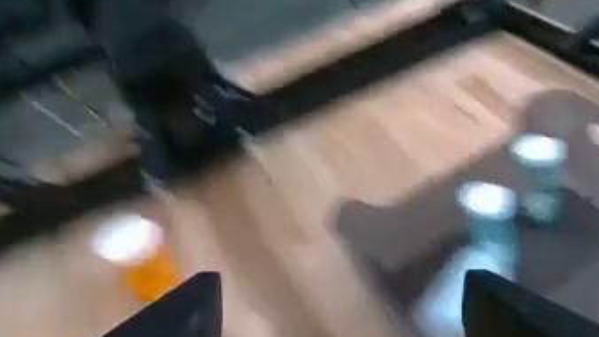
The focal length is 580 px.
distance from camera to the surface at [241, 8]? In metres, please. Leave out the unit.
3.032
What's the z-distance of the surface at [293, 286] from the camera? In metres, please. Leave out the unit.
0.442
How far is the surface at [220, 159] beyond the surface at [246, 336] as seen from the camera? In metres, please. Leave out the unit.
0.184
